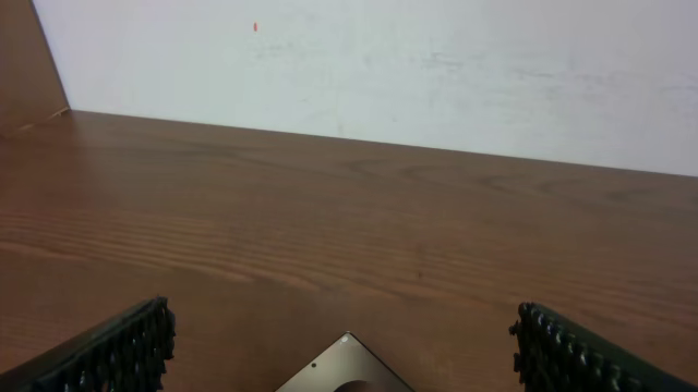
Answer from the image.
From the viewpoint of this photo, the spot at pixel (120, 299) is 29.3 centimeters away.
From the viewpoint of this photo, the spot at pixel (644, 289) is 35.5 centimeters away.
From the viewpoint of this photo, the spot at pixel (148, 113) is 62.5 centimeters away.
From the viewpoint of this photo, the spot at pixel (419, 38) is 52.8 centimeters away.
